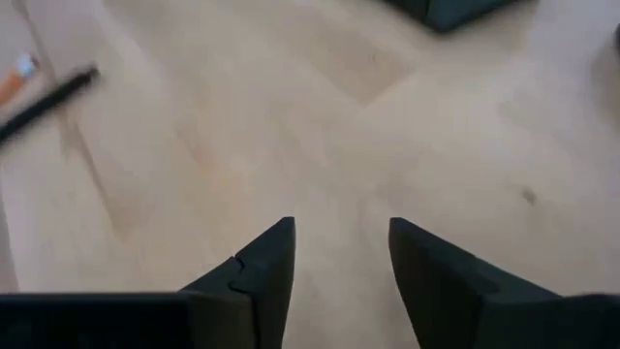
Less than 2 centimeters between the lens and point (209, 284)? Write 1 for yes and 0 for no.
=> 0
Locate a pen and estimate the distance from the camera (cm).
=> (48, 101), 21.2 centimeters
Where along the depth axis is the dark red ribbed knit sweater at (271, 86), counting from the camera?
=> I can't tell, because I don't see any dark red ribbed knit sweater.
